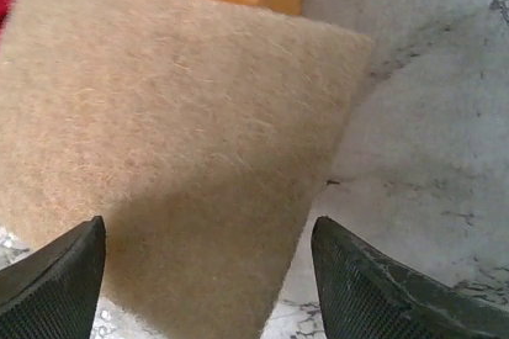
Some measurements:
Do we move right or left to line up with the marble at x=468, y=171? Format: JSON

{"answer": "right"}

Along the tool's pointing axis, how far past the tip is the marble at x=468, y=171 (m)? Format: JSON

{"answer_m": 0.031}

